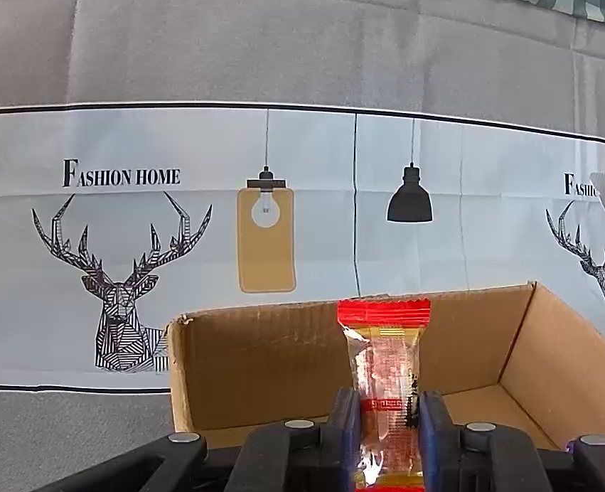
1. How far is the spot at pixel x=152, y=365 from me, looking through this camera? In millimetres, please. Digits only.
455
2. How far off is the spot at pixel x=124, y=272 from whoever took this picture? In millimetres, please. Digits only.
523
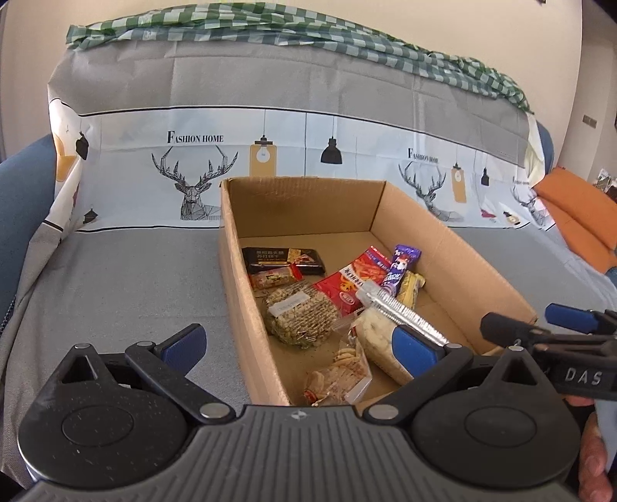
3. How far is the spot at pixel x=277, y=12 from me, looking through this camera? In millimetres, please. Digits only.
577
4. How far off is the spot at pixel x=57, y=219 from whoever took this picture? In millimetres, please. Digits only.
313
